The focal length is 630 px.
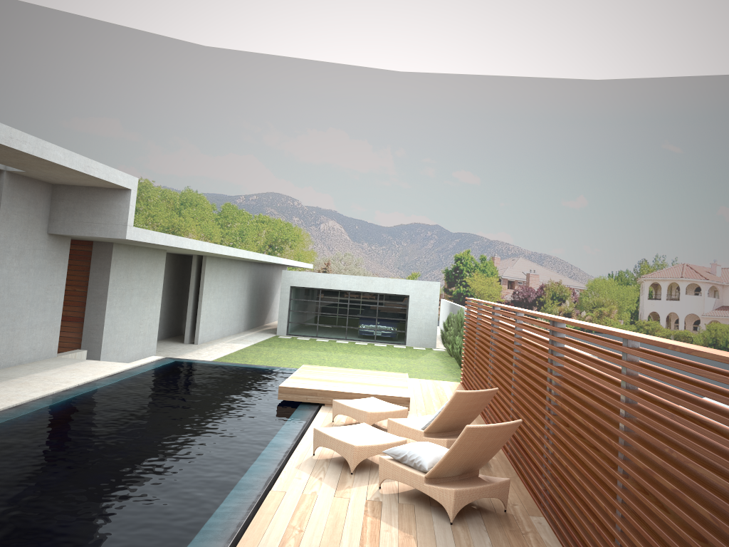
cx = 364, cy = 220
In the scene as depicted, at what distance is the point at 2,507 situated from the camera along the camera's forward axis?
485 centimetres

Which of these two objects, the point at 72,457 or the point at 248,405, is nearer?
the point at 72,457

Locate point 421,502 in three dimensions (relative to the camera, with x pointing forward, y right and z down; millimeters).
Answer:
(5649, 515, 2529)

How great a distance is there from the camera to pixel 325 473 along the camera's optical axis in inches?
247

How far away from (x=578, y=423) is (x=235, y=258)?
777 inches

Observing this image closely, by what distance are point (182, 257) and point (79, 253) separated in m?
8.67

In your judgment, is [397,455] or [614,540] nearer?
[614,540]

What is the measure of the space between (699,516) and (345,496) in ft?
11.2

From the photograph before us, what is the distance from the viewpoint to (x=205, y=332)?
71.4 feet

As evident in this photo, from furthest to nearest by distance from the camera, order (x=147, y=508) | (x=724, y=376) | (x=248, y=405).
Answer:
(x=248, y=405)
(x=147, y=508)
(x=724, y=376)

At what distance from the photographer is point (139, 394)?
369 inches

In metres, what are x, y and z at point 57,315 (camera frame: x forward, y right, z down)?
(12.16, -5.94, 1.84)

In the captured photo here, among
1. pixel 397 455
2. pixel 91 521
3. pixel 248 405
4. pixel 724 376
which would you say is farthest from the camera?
pixel 248 405

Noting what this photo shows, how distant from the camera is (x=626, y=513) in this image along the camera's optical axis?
3.67m

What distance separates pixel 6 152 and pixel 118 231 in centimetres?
335

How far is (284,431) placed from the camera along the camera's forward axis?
7.81 meters

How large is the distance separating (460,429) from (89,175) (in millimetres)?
6944

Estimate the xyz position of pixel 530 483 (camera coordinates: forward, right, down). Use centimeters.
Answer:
(613, 161, 256)

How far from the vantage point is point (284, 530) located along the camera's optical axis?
15.8 feet

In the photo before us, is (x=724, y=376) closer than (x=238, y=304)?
Yes

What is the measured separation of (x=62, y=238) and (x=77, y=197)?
1.05 meters

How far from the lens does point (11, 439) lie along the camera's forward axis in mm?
6609

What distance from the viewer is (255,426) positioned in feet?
26.2
